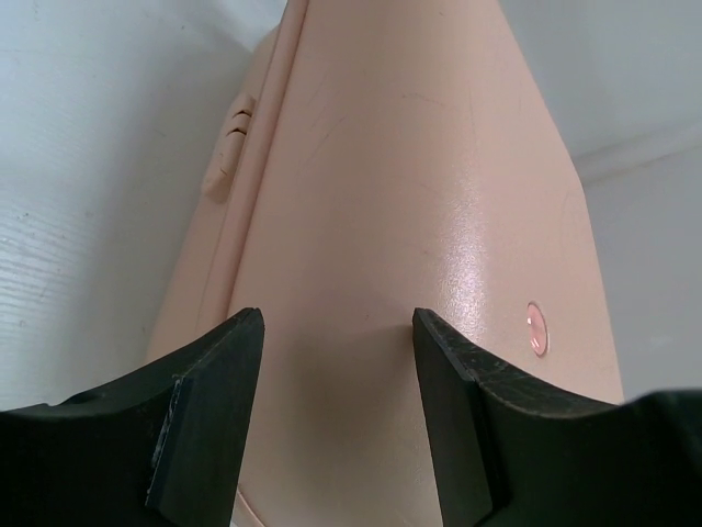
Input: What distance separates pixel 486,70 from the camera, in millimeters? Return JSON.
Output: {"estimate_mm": 248}
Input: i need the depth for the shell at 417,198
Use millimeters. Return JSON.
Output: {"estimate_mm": 185}
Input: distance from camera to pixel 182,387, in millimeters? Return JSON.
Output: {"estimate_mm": 82}
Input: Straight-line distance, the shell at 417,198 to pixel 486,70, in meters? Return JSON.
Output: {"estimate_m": 0.117}
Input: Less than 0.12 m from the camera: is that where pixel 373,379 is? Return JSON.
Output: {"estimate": false}
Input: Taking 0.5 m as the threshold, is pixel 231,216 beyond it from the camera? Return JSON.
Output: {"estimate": false}
